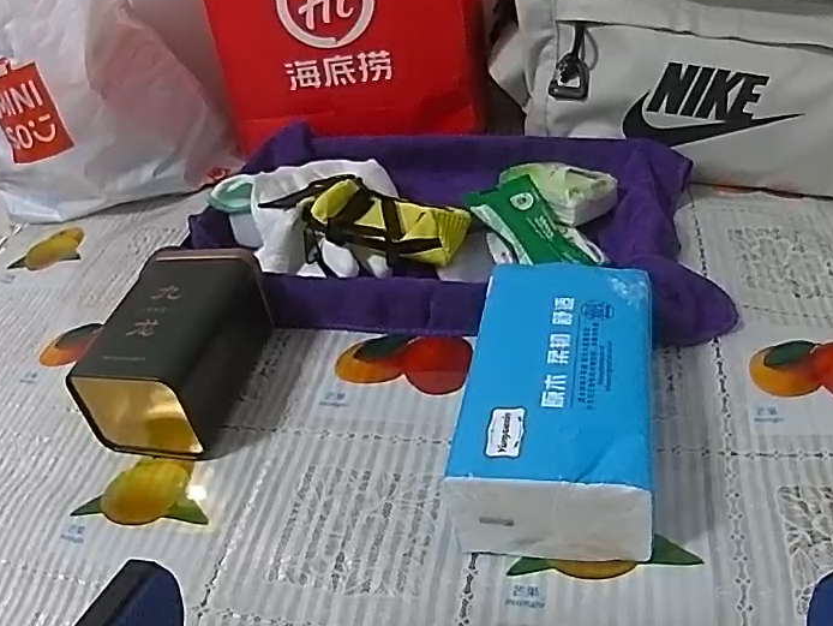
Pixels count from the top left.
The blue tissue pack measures 8cm across.
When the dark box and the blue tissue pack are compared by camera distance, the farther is the dark box.
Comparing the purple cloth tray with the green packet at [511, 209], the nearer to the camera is the green packet.
